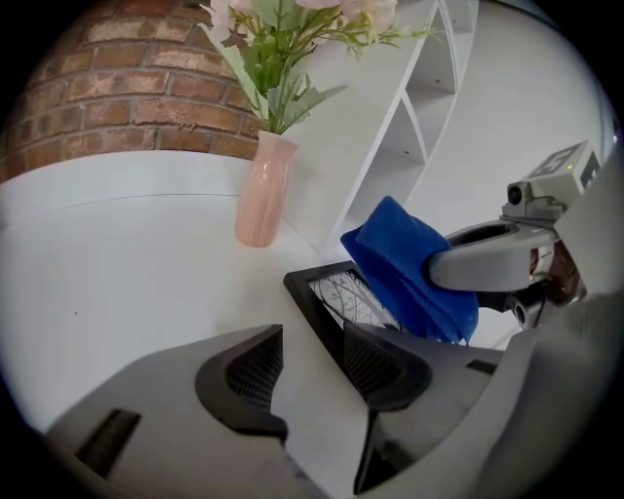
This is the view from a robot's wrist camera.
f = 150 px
In the depth comparison of the point at 393,187 and the cloth at 409,273, the closer one is the cloth at 409,273.
Depth-wise, of the point at 315,346 and the point at 445,264, the nearer is the point at 445,264.
Of the point at 194,135 and the point at 356,352, the camera is farther from the point at 194,135.
In this image, the depth of the point at 315,239 is roughly 0.231 m.
